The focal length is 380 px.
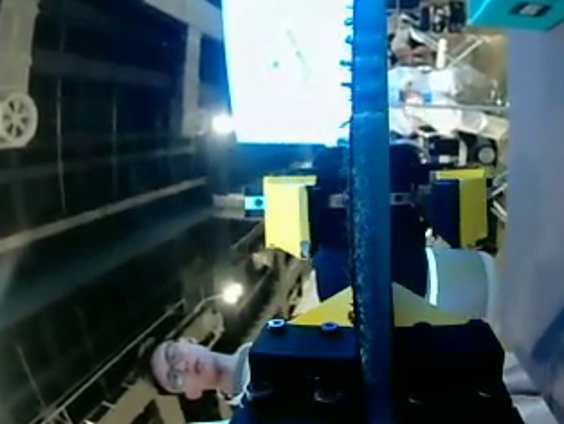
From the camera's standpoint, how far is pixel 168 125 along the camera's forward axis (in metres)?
6.41

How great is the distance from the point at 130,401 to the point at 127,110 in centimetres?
499.0

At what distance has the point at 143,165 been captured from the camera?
20.063ft

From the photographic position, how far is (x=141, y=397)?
6.16m

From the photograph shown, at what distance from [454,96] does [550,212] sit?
2255 mm

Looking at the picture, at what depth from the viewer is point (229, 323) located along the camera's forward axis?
818.9cm

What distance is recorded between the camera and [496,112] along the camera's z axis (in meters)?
2.24

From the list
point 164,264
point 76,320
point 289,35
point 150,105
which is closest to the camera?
point 289,35

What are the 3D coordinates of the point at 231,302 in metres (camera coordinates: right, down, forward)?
(-1.160, 1.975, 8.169)

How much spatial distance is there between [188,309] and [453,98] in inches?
250.61

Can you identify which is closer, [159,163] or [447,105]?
[447,105]

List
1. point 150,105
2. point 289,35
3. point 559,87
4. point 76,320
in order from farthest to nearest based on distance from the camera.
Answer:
point 150,105 → point 76,320 → point 289,35 → point 559,87

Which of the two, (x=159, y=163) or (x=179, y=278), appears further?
(x=179, y=278)

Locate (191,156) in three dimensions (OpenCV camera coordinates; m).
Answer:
(-1.710, -0.979, 6.945)

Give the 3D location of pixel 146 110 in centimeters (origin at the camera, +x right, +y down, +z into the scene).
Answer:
(-233.9, -156.5, 597.2)

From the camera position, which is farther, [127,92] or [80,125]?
[127,92]

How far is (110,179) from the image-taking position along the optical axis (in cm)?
562.9

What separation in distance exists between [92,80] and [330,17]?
482.2cm

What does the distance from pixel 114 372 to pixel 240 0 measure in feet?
20.87

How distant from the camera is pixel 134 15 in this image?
527.3cm

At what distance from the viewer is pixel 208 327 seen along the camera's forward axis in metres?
7.71

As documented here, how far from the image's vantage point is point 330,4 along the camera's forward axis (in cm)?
147.3

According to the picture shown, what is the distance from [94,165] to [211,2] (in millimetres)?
3767
